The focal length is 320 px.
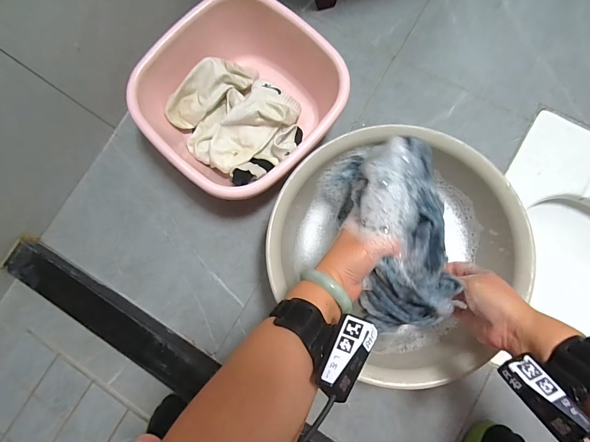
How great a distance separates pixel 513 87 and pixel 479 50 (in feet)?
0.308

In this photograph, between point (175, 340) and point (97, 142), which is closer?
point (175, 340)

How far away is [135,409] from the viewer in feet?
1.745

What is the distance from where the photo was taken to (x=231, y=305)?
1.820 feet

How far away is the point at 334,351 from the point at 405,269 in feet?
0.397

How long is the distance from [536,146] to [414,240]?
0.403 meters

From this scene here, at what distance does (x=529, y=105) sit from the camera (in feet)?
1.880

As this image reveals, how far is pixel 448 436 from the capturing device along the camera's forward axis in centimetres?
50.2

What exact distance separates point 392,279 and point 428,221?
0.071 m

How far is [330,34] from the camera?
62.5 centimetres

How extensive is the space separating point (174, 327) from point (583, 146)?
77.7 cm

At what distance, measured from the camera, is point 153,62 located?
513 millimetres

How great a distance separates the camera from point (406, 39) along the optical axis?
61.6 cm

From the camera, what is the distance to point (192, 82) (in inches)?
22.22

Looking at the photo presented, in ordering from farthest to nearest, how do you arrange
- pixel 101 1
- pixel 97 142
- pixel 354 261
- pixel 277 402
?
pixel 97 142 > pixel 101 1 > pixel 354 261 > pixel 277 402

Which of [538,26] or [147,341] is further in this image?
[538,26]

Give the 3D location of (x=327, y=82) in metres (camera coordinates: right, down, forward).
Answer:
(0.057, -0.246, 0.570)

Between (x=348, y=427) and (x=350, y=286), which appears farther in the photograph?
(x=348, y=427)

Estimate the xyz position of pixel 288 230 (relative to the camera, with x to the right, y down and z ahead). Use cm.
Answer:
(-1.0, 1.5, 48.5)

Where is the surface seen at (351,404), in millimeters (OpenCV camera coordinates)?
(90, 294, 514)

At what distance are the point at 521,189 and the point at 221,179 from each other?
53.3 cm

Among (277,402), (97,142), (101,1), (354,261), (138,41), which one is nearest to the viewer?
(277,402)

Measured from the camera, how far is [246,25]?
0.566 m
